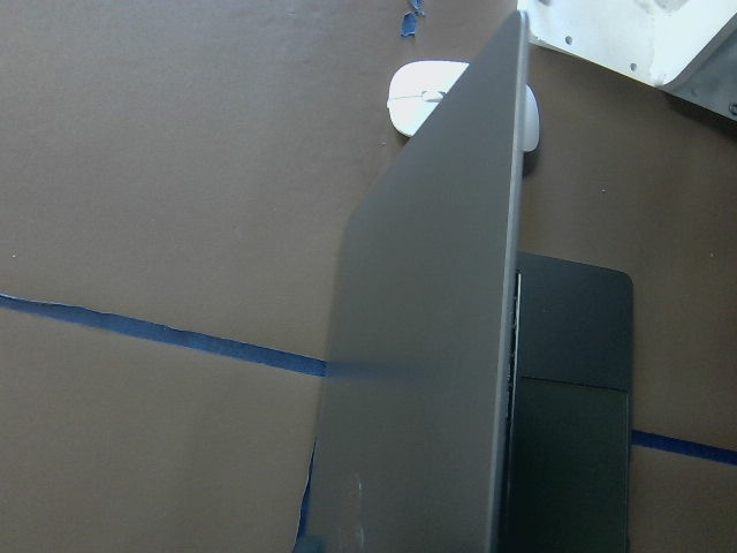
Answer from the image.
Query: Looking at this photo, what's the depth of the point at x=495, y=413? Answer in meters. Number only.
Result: 0.119
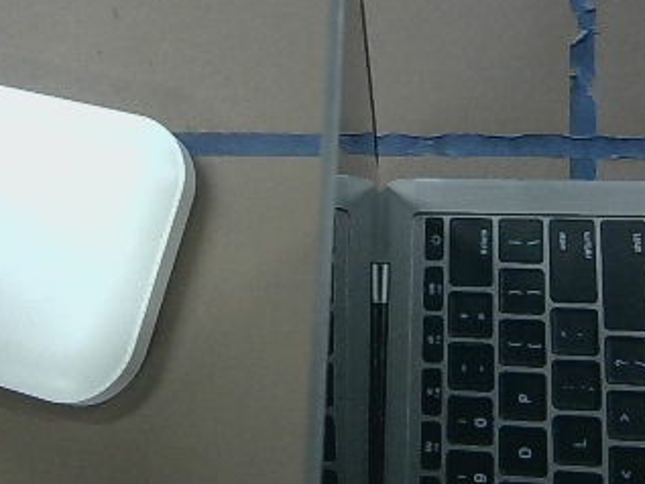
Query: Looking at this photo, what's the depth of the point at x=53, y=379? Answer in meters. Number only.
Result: 0.374
